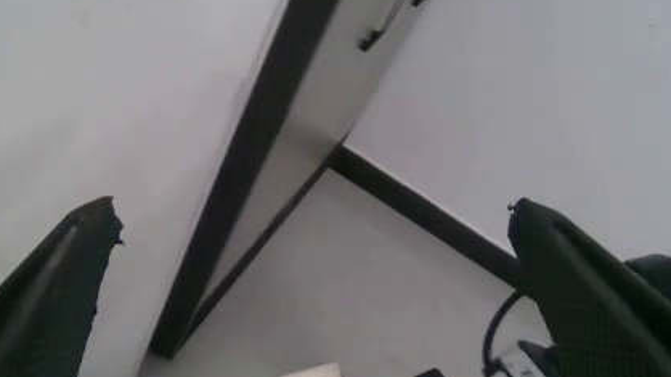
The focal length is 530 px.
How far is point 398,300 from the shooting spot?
45.05 inches

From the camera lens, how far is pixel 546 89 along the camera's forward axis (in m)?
1.06

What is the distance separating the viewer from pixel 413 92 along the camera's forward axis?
3.777 ft

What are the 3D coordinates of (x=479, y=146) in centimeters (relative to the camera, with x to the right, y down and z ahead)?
(29.6, -8.5, 115.9)

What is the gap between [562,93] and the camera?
105.9 centimetres

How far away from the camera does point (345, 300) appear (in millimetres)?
1071

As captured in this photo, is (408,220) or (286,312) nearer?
(286,312)

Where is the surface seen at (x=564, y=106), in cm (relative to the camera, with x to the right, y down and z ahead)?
(42.8, -15.3, 107.0)

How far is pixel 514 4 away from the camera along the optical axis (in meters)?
1.01

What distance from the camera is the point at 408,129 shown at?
3.903 feet

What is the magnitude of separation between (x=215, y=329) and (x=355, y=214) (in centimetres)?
50.1

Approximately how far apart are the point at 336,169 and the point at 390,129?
0.18m

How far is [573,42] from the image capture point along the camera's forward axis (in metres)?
1.01

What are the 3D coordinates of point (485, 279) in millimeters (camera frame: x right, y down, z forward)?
(369, 231, 1353)

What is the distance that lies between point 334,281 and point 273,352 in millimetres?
231

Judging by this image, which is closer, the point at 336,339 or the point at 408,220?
the point at 336,339

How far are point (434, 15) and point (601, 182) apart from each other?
1.532ft

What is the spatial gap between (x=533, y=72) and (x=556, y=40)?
0.07m

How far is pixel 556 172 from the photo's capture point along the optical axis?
113.2 cm

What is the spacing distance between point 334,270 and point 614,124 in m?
0.60
